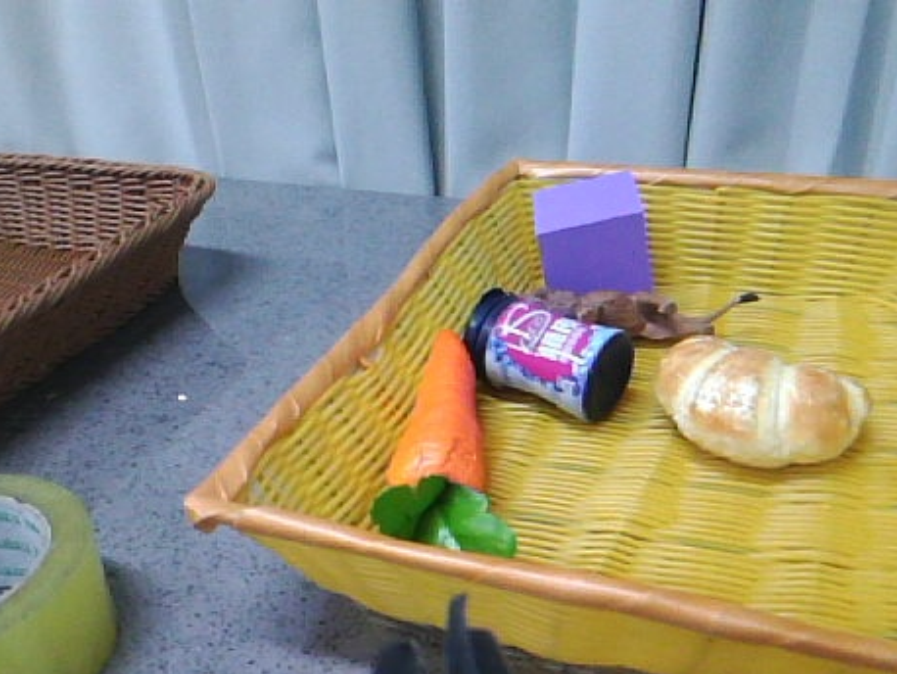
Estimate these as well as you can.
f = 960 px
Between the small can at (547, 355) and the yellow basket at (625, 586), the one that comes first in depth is the yellow basket.
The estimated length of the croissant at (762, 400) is 9.2 cm.
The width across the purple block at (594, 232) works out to 5.9 cm.
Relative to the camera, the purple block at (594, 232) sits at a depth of 53.2 cm.
